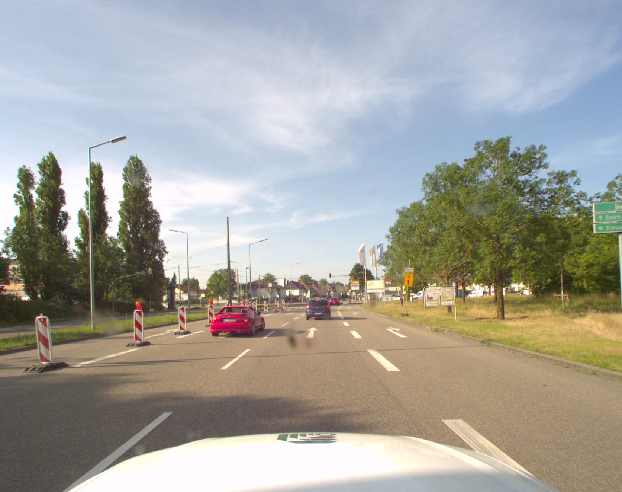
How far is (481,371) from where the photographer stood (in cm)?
716

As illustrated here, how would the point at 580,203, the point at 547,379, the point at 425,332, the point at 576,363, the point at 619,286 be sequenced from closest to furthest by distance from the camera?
the point at 547,379 → the point at 576,363 → the point at 425,332 → the point at 580,203 → the point at 619,286

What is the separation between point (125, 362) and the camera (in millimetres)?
8443

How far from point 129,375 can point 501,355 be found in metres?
8.88

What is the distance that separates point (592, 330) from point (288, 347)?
1114cm

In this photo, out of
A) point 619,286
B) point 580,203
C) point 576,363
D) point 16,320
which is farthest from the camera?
point 619,286

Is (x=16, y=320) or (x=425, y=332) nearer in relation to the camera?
(x=425, y=332)

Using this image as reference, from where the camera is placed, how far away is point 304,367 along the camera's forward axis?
767cm

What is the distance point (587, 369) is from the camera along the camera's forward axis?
23.2 feet

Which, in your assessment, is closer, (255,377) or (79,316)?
(255,377)

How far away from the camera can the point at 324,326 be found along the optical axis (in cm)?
1861

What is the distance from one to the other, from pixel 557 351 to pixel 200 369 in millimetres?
8583

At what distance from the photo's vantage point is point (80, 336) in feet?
44.5

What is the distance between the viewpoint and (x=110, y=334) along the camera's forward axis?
1512 centimetres

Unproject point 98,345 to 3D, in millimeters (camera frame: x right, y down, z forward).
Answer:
(-7347, 3380, 11897)

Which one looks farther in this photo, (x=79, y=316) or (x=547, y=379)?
(x=79, y=316)

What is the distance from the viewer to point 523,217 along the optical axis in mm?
16689

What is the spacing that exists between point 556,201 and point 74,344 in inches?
861

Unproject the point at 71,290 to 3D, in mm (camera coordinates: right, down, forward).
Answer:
(-29185, 5355, 42788)

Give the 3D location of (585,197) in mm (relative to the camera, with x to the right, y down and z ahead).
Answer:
(12627, -2074, 17412)

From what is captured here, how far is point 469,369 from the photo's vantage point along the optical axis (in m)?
7.32

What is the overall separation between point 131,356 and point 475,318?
19344 millimetres

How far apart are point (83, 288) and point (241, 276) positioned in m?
28.8
